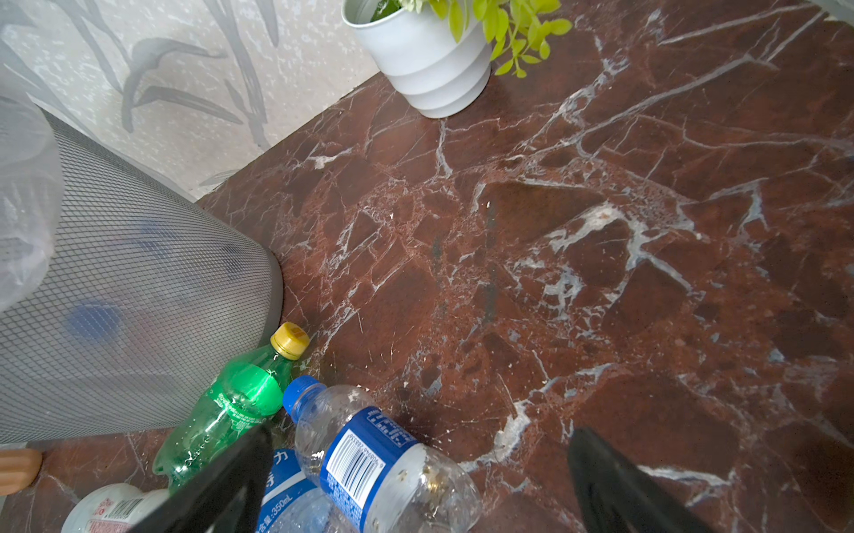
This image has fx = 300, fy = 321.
If every pixel's y is replaced by the image height minus y, which side of the blue-capped bottle near 392,483 does the green bottle near 241,400 land on, left or right? Answer: Left.
Were both items moved onto the same ray from the camera without changing their distances, which would be the occluded one, the green bottle near 241,400 or the blue-capped bottle near 392,483? Answer: The green bottle.
Sweeping a sheet leftward across the whole view, which ends up covered last: the blue-capped bottle near 392,483 or the green bottle near 241,400? Answer: The green bottle.
Moving the green bottle near 241,400 and the blue-capped bottle near 392,483 only sideways so that one eclipses the other as seen from the camera, which does the eclipsing, the blue-capped bottle near 392,483 or the green bottle near 241,400? Answer: The blue-capped bottle.
